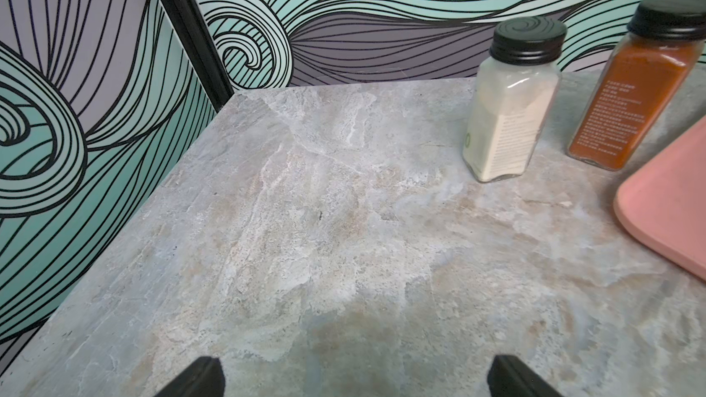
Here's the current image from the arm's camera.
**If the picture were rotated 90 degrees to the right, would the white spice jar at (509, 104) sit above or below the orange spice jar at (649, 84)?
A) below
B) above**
B

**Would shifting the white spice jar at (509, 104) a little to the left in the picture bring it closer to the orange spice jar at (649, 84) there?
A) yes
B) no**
B

